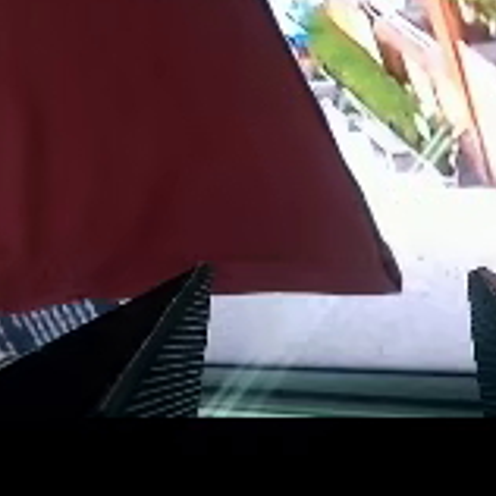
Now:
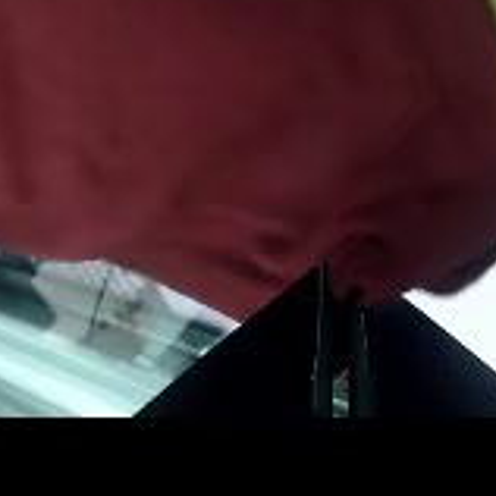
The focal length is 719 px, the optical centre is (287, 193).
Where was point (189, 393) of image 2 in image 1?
on the gripper
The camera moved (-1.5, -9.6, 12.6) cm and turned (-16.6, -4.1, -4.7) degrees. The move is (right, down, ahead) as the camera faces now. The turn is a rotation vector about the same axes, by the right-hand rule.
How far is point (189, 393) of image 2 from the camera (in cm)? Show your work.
Same point in image 1: it moves with the camera, so can't triangulate
Depth ~ 10.8 cm
